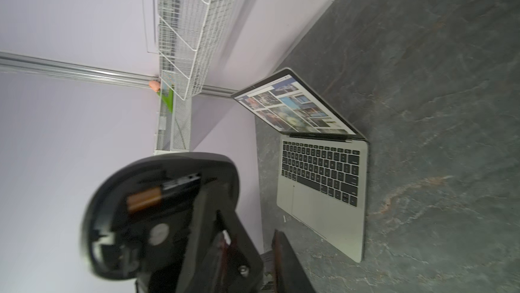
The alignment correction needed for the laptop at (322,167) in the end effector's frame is 174 millimeters to the right and 196 millimeters down.
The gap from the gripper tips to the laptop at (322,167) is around 420 millimeters.
